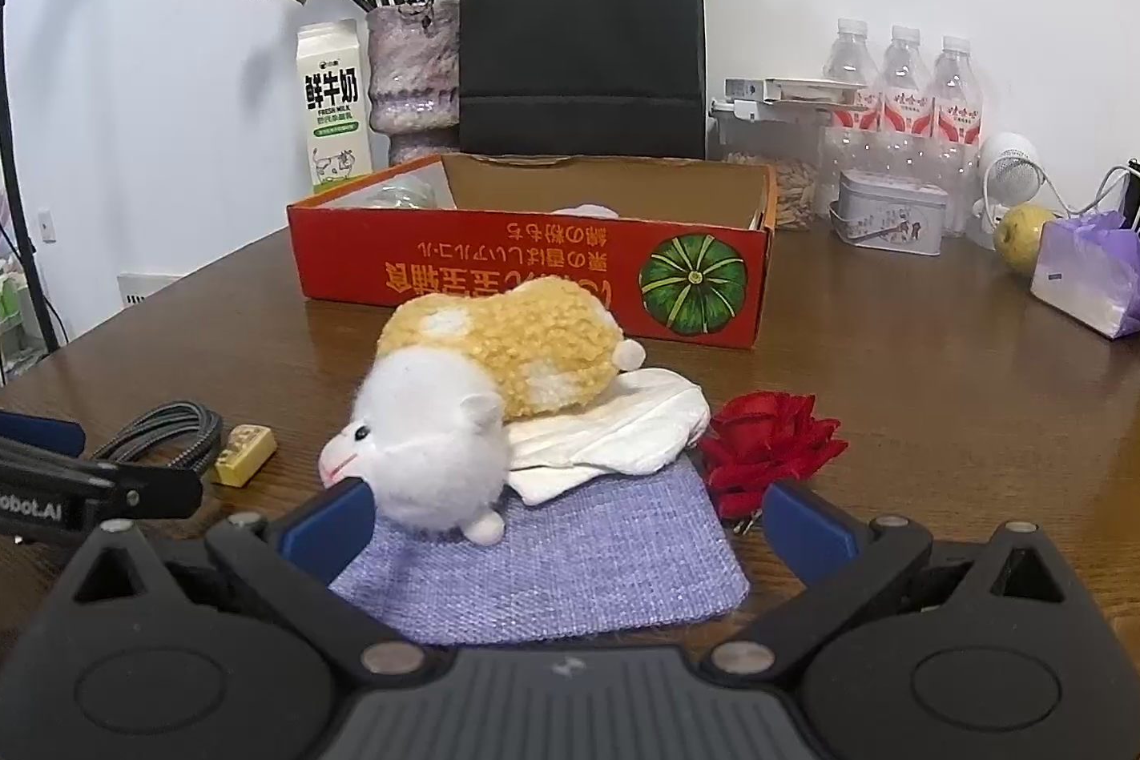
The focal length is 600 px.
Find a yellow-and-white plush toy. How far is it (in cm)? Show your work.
Position in the image: (544, 341)
Endpoints: (502, 294), (520, 417)
Apparent size = sqrt((520 - 502)^2 + (417 - 294)^2) = 124 px
Physical size ≈ 5.0 cm
Distance = focal length * physical size / apparent size = 600 * 5.0 / 124 = 24.2 cm
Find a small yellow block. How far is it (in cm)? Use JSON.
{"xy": [250, 443], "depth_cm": 23.1}
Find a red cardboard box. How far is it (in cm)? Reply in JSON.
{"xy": [678, 269], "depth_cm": 31.6}
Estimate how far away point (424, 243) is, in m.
0.359
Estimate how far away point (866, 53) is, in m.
0.530
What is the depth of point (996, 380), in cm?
28.7
